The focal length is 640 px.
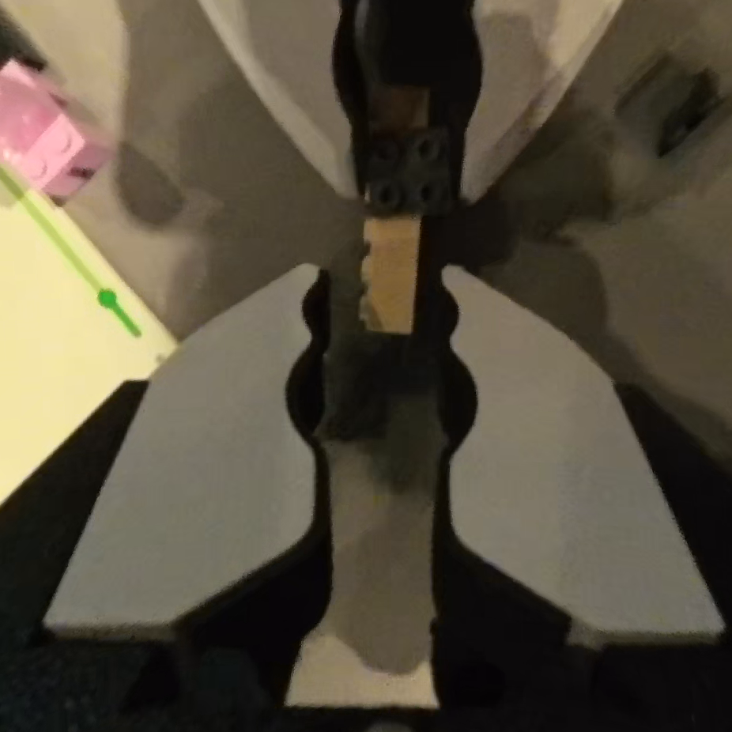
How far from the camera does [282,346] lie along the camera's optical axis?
0.102m

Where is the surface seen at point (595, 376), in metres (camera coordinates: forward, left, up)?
(0.096, -0.035, -0.001)

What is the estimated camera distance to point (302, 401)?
9.9cm

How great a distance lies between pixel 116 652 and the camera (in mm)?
64

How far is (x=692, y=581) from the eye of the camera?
6.9cm

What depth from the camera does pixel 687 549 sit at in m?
0.072

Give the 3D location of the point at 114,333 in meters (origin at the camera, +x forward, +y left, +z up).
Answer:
(0.156, 0.061, 0.009)

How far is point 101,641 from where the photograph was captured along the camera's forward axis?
0.213ft

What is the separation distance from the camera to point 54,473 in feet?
0.268

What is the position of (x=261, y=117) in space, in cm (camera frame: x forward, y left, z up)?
(14.4, 2.4, 5.9)

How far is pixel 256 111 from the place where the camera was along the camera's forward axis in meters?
0.144

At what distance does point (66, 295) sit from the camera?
15.5cm
